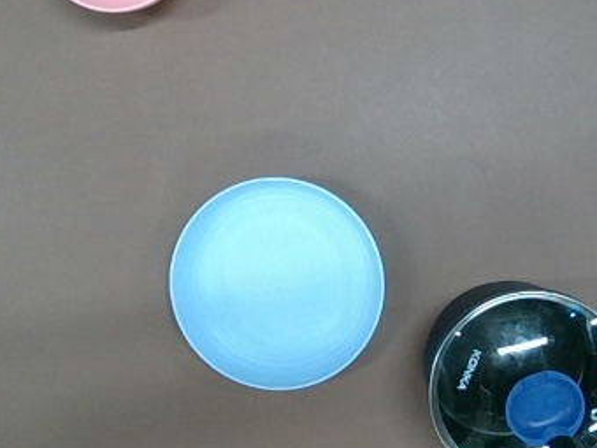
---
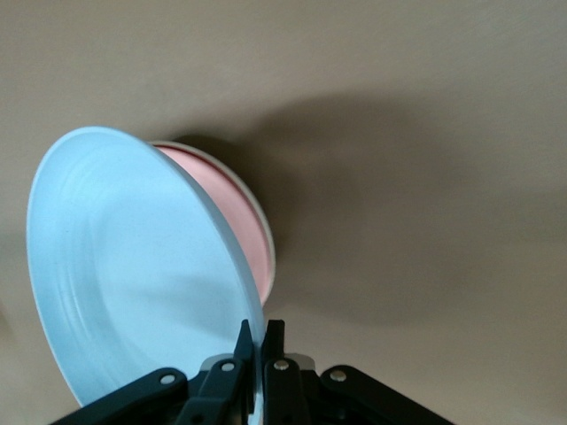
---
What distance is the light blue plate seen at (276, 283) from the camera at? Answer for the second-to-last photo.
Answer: 25.8 inches or so.
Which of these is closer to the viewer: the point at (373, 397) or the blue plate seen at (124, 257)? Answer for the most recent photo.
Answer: The point at (373, 397), by the look of it.
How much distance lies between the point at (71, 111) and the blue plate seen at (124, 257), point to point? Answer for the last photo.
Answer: Around 8.5 inches.
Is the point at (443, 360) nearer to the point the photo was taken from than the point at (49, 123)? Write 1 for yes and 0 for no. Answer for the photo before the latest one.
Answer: 1
